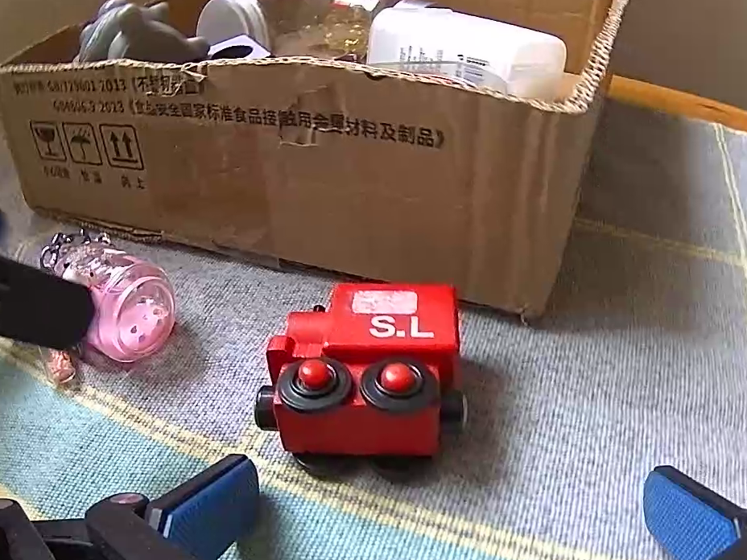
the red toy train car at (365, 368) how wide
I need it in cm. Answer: 4.9 cm
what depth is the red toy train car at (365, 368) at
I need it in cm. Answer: 15.2 cm
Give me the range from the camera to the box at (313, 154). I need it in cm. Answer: 17.5 cm
